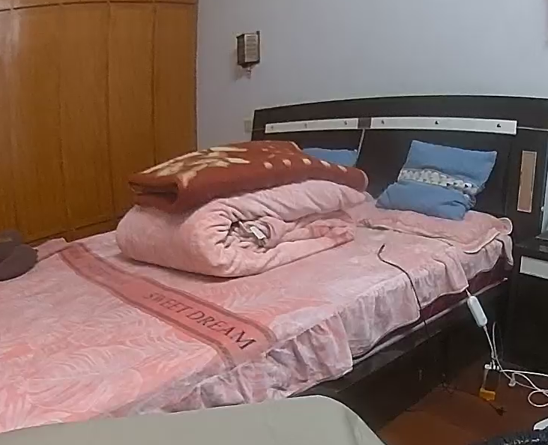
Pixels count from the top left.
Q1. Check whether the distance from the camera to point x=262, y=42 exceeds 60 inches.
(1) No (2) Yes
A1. 2

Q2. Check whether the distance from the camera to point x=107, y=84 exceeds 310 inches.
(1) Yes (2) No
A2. 2

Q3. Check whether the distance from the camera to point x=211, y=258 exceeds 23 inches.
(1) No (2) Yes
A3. 2

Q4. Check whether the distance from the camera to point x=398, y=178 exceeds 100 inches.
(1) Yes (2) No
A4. 2

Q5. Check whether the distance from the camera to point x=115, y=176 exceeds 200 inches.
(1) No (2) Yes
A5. 1

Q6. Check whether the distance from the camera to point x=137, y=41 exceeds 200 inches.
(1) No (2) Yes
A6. 1

